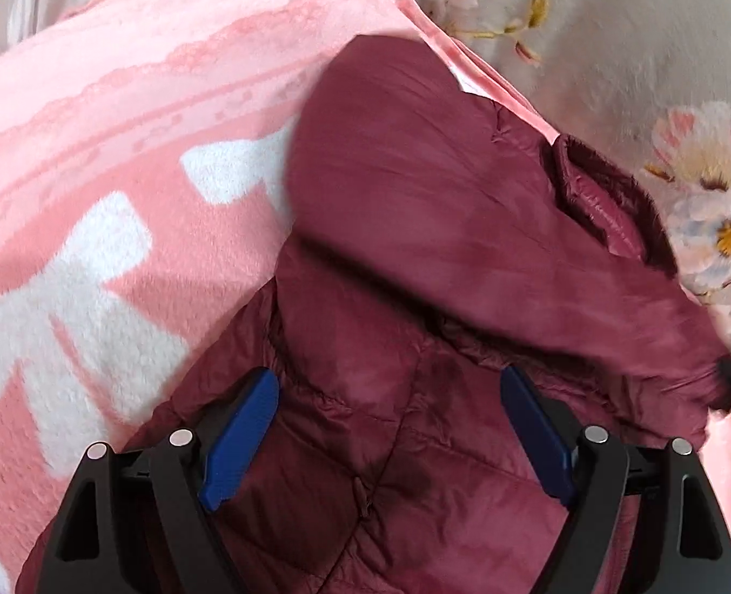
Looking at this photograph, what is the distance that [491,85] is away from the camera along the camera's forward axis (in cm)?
37.5

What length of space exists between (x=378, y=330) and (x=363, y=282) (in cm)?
2.2

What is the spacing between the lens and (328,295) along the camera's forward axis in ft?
0.435

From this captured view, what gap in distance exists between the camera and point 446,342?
0.486 feet

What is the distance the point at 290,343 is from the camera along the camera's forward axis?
0.389 ft

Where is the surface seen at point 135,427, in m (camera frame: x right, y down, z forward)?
(-0.084, 0.048, 0.092)

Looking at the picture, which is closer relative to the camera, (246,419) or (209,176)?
(246,419)

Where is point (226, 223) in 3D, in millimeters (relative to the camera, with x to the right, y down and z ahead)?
(-67, -34, 146)

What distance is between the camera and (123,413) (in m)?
0.092

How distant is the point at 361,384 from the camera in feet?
0.390

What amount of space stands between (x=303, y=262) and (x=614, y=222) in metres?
0.370

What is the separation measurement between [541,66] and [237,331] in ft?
1.583

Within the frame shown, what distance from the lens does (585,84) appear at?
30.1 centimetres

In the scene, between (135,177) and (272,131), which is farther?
(272,131)

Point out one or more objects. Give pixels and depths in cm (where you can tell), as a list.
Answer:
- collar (604, 207): 30.6 cm
- pink fleece blanket (90, 169)
- grey floral sheet (658, 34)

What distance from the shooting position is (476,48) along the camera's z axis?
361mm

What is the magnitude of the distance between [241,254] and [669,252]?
0.459 metres

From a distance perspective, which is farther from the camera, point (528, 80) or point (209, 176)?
point (528, 80)
